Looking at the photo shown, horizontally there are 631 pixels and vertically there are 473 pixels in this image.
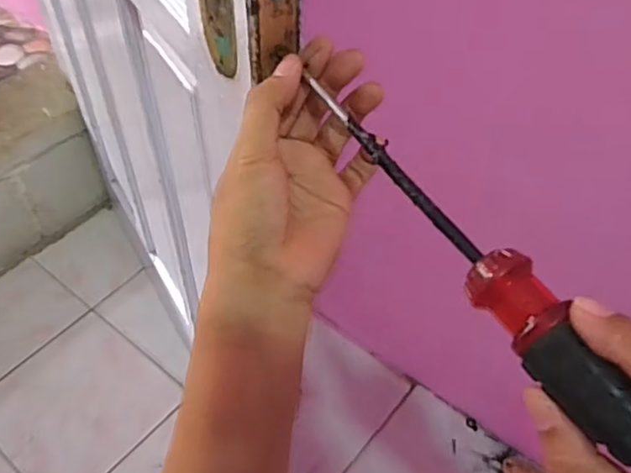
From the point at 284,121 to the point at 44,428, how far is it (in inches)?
36.51

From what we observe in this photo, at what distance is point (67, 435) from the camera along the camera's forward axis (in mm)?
1018

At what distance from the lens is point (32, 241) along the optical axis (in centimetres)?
131.1

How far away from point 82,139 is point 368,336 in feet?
2.42

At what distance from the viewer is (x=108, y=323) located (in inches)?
46.82

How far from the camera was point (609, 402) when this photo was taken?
22.6cm

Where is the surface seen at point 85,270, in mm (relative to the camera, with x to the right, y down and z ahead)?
(-511, 77, 1285)

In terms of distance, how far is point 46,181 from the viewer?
49.82 inches

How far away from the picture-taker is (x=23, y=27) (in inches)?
52.62

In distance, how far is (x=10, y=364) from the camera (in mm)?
1127

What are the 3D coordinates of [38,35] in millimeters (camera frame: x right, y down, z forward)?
(-612, -440, 1301)

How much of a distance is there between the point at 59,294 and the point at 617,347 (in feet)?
4.01

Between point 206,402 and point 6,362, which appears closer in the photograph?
point 206,402

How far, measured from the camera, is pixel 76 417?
1042 mm

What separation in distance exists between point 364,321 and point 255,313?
89.2 centimetres

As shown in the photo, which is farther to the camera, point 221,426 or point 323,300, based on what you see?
point 323,300

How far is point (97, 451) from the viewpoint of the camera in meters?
0.99

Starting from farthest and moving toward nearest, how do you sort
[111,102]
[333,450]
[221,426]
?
[333,450], [111,102], [221,426]

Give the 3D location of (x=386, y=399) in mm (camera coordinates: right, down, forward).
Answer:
(126, 294, 1077)

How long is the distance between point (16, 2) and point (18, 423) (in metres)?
0.96

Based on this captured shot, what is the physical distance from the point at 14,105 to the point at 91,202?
270mm

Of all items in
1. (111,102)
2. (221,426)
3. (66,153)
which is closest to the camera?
(221,426)

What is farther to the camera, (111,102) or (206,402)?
(111,102)
